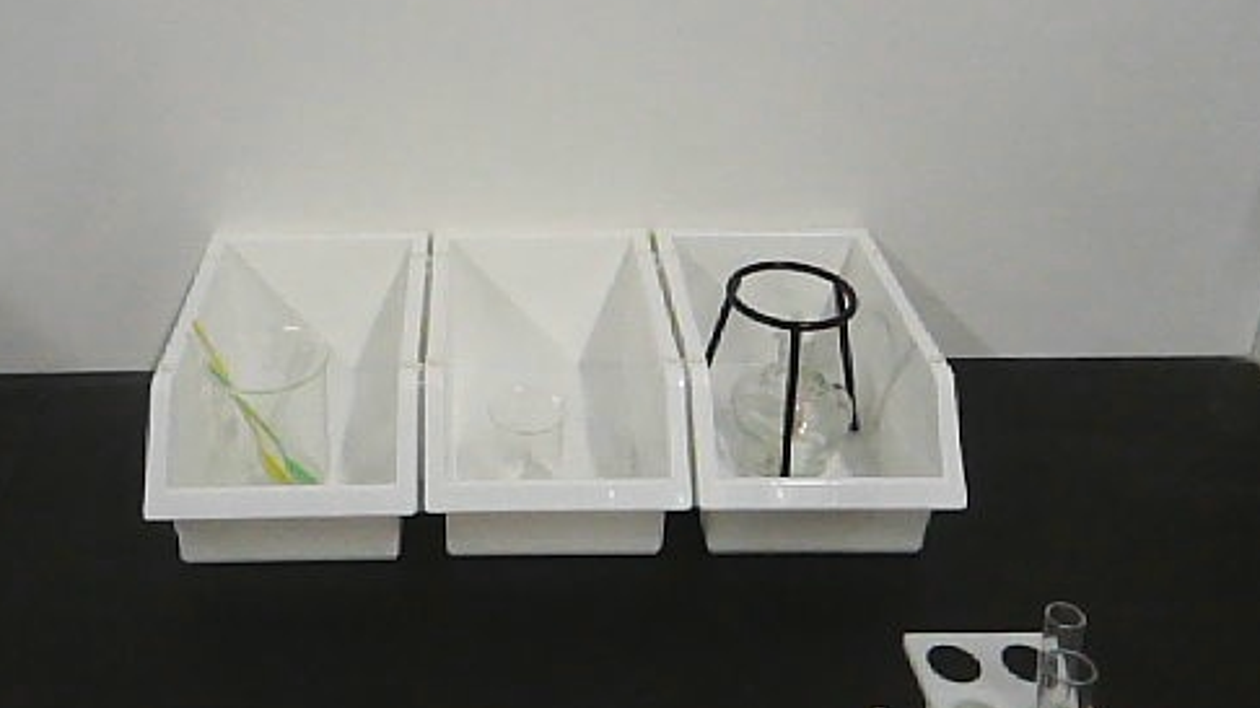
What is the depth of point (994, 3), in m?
0.861
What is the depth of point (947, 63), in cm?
87.6
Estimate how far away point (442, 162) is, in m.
0.897
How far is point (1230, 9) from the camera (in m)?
0.861
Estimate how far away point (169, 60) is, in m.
0.854
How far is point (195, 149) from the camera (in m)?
0.880
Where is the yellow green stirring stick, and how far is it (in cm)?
(281, 468), 83.0 cm
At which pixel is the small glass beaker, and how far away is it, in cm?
(527, 424), 87.9 cm
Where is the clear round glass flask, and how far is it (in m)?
(820, 429), 0.875 m
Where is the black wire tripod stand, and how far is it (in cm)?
(732, 302), 91.8 cm
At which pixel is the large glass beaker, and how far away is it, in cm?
(260, 385), 92.8 cm
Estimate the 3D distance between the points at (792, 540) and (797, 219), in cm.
24.4
